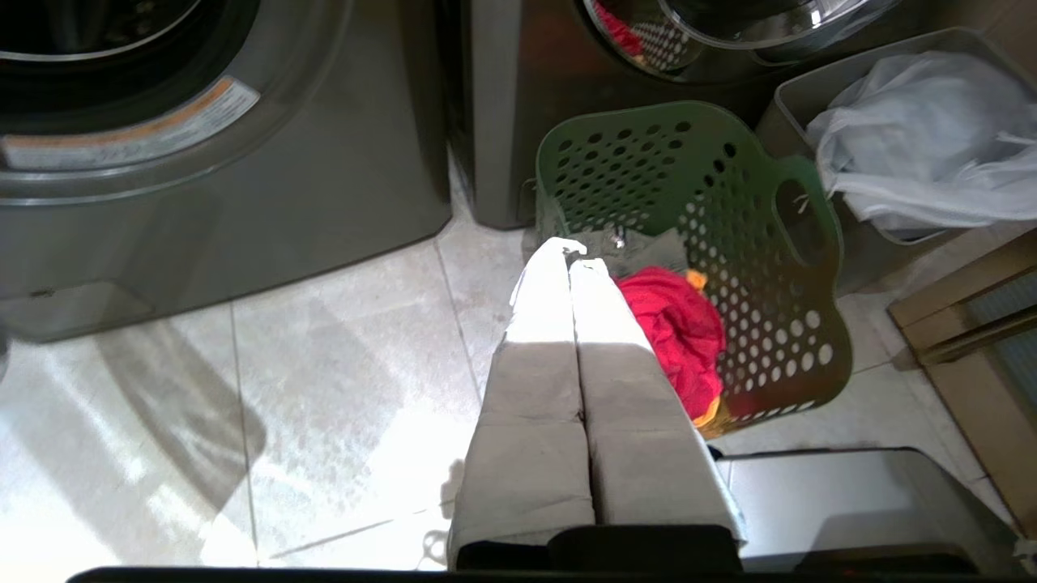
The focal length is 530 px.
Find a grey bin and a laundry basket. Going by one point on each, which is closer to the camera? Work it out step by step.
Grey bin: at (876, 253), depth: about 63.0 cm
Laundry basket: at (653, 168), depth: about 72.8 cm
Comparison: 63.0 < 72.8
Closer to the camera: grey bin
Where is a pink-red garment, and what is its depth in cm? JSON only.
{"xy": [675, 312], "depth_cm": 65.2}
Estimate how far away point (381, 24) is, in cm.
50.2
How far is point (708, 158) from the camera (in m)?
0.69
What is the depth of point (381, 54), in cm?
52.9
